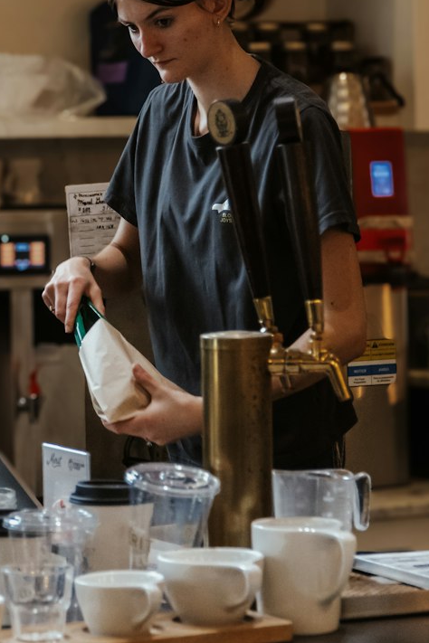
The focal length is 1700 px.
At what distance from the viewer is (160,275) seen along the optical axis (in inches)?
90.7

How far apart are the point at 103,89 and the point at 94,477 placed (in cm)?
252

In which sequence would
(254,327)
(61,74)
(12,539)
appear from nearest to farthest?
(12,539) → (254,327) → (61,74)

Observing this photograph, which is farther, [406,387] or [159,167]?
[406,387]

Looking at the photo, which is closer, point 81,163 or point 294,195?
point 294,195

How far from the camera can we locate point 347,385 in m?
1.76

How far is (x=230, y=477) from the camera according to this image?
5.47 feet

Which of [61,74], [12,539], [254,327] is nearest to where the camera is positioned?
[12,539]

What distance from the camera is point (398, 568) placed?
71.8 inches

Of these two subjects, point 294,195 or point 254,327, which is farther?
point 254,327

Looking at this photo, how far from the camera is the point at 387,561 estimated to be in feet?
6.24

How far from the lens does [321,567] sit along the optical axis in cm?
157

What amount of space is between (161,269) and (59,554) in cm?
79

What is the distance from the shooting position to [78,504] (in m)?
1.64

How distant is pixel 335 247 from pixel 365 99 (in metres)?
2.53

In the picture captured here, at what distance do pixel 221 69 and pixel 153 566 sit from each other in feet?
2.65

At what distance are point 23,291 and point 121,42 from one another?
81cm

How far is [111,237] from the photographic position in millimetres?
2452

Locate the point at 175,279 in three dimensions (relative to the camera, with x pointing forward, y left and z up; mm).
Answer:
(2295, 53, 56)

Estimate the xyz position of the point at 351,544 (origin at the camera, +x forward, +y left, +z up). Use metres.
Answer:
(1.60, -0.13, -0.21)

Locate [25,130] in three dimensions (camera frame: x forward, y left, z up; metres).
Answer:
(4.30, 0.48, 0.49)

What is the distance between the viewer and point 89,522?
1579 millimetres

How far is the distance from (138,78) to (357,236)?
243 centimetres
